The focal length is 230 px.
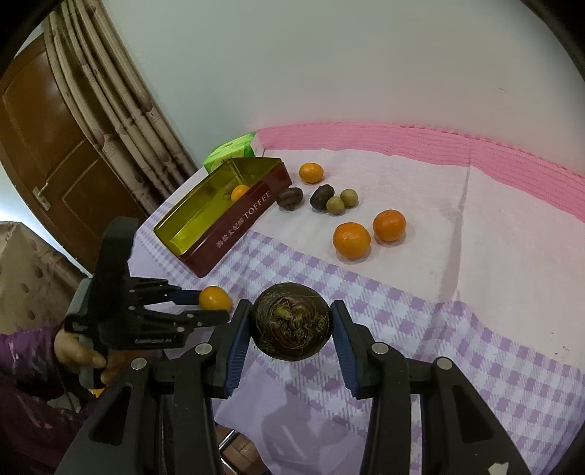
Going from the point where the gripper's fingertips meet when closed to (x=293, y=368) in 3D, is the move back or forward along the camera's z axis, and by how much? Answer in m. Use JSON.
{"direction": "forward", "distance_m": 0.055}

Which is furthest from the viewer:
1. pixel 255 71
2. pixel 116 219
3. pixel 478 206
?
pixel 255 71

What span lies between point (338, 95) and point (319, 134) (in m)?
0.12

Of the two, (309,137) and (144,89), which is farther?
(144,89)

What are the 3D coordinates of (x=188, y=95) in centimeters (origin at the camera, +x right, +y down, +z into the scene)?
(-44.9, -67.9, 74.8)

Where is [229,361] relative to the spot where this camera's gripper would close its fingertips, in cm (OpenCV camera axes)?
(-2.3, 0.4, -5.8)

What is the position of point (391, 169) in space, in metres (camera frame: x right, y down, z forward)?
(0.166, -0.129, 0.324)

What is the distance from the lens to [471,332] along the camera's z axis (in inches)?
5.42

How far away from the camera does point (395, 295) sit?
20.0 centimetres

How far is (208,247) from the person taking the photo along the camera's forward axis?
0.998 ft

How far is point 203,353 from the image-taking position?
72 mm

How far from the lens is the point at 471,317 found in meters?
0.14

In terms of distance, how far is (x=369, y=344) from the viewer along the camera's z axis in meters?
0.08

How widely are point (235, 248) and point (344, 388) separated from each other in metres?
0.24

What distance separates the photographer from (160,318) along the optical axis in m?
0.17

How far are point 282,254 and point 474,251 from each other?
9.04 inches

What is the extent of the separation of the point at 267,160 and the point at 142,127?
3.622 ft

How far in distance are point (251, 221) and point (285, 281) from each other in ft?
0.43

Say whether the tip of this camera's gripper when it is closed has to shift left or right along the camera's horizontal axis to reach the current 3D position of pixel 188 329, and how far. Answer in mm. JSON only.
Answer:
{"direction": "left", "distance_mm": 93}

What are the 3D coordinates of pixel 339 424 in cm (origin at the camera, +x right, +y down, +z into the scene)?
(4.0, 14.4, 13.8)

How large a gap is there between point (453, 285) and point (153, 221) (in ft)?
2.15

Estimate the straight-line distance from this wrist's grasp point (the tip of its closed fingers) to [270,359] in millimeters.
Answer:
99

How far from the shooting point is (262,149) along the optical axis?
1.772 ft

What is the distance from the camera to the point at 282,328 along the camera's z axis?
3.85 inches

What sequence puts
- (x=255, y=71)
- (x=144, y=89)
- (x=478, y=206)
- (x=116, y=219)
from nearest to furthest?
(x=116, y=219)
(x=478, y=206)
(x=255, y=71)
(x=144, y=89)

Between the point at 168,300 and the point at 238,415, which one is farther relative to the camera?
the point at 168,300

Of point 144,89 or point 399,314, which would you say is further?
point 144,89
